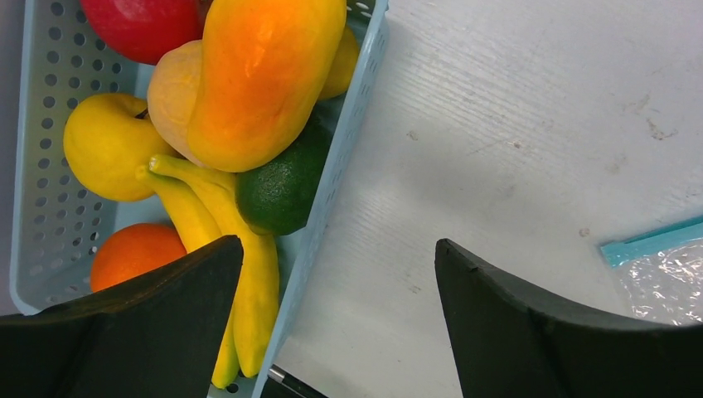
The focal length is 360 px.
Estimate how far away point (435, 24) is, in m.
0.241
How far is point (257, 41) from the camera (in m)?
0.152
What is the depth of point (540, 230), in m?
0.254
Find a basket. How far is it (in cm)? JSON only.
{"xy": [65, 221], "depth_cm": 28.8}
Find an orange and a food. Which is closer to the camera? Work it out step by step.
Orange: pixel (143, 248), depth ≈ 26.7 cm
Food: pixel (272, 39), depth ≈ 15.2 cm
Depths: 15.2 < 26.7
Closer to the camera: food
